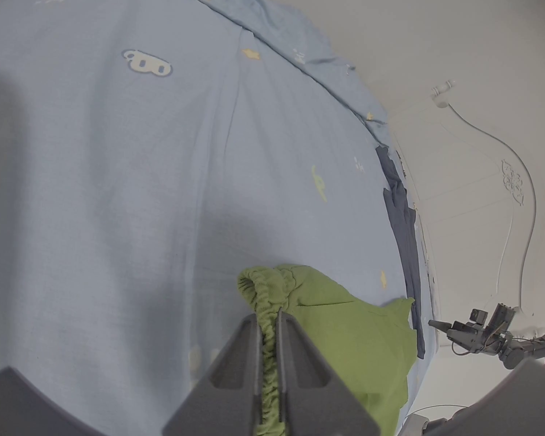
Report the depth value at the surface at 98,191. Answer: about 8.4 centimetres
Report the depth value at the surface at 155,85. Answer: about 12.5 centimetres
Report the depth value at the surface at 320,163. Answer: about 26.6 centimetres
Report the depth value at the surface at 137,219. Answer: about 9.7 centimetres
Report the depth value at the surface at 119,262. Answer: about 8.4 centimetres
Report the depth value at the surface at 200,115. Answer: about 14.9 centimetres
